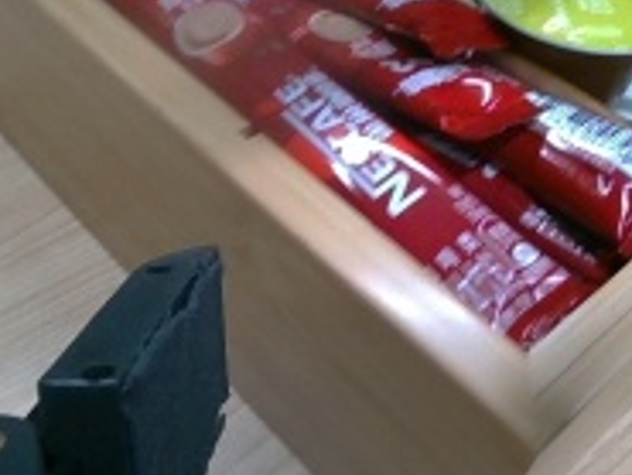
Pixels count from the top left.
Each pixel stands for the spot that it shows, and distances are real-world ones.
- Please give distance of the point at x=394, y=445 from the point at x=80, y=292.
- roughly 11.0 cm
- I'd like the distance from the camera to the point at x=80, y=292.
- roughly 21.0 cm
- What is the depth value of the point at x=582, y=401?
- roughly 11.1 cm
